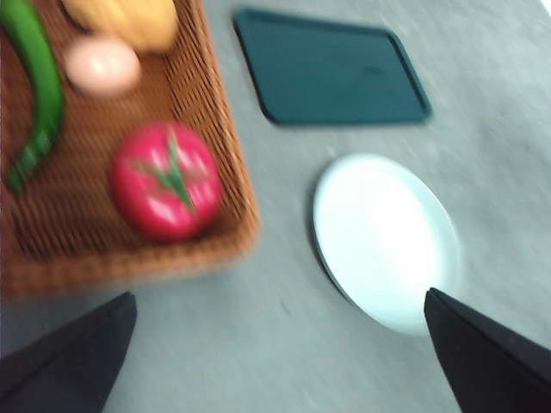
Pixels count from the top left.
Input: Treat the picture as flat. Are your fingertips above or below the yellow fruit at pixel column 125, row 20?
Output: below
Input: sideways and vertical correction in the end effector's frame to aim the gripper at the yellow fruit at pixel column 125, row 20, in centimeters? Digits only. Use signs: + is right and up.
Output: -13.4, 10.3
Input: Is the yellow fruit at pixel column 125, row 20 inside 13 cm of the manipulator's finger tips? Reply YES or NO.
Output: NO
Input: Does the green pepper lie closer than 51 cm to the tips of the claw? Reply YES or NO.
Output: YES
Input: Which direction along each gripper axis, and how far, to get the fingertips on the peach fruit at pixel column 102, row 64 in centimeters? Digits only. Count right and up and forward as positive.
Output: -14.8, 6.7, 23.7
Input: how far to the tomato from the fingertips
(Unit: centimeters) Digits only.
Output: 18.0
